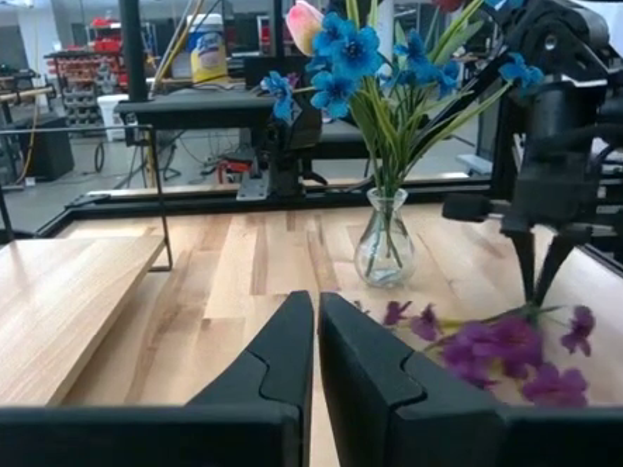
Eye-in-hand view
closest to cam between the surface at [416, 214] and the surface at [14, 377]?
the surface at [14, 377]
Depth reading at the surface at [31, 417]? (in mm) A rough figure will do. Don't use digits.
thirty-three millimetres
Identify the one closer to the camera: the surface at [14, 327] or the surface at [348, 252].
the surface at [14, 327]
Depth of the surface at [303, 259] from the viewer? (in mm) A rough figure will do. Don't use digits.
six hundred forty-seven millimetres
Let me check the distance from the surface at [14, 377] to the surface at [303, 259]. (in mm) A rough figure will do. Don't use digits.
three hundred eighty-five millimetres
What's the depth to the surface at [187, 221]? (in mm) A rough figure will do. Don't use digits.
seven hundred ninety-seven millimetres
